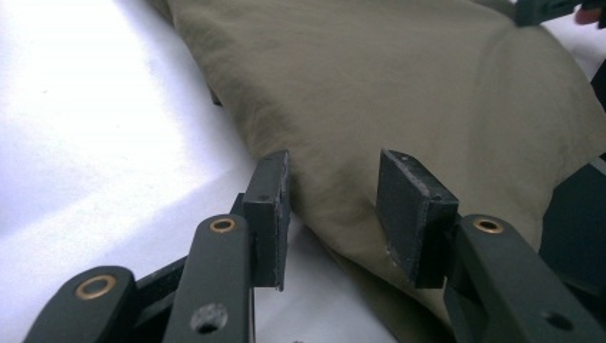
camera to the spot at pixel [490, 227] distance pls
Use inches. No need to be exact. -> Estimated at 3 inches.
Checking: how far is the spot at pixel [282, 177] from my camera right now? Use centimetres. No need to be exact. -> 9 centimetres from the camera.
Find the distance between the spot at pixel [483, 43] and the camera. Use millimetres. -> I'd say 226 millimetres.
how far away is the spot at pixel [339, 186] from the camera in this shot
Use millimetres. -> The depth is 117 millimetres.
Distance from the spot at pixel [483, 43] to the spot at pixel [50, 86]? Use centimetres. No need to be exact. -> approx 27 centimetres
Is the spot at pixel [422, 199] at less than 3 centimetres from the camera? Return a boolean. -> False
